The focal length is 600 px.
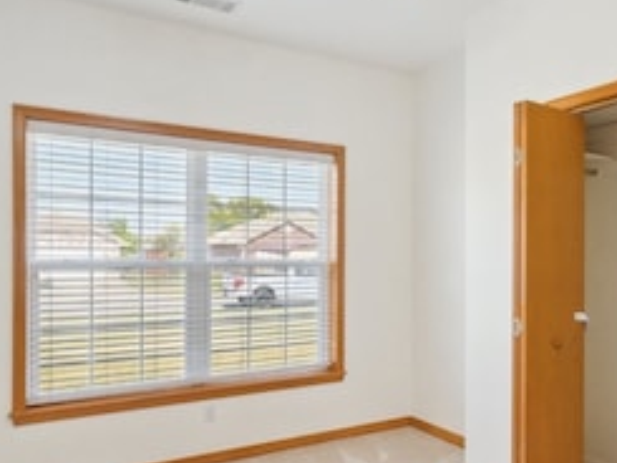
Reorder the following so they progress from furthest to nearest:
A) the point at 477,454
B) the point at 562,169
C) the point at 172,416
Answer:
the point at 172,416, the point at 477,454, the point at 562,169

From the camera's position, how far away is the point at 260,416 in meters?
4.26

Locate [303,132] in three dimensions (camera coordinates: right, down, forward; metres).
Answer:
(0.03, -0.70, 4.51)

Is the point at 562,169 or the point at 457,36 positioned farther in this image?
the point at 457,36

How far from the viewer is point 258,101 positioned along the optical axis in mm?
4388

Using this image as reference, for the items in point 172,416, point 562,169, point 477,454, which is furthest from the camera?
point 172,416

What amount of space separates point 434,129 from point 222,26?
5.42 feet

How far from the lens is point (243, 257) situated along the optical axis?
171 inches

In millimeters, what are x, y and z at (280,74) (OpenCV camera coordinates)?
(-125, -1091, 4469)

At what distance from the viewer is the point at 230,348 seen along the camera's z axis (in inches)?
170

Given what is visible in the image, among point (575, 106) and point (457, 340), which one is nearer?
point (575, 106)

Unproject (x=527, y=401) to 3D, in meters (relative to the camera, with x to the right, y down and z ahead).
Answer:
(1.03, 0.80, 2.60)

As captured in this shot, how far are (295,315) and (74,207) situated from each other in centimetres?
159

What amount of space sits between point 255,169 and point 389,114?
46.6 inches

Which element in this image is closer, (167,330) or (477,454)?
(477,454)

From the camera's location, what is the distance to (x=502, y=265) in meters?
3.30

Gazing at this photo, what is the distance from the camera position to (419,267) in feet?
15.5

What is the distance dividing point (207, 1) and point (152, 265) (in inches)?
64.3

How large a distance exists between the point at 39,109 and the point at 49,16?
0.54 meters

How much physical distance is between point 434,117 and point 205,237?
1934 millimetres

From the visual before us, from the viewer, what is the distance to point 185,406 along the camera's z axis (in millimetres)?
4073

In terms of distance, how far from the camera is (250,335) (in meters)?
4.38

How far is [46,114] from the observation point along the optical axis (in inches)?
152
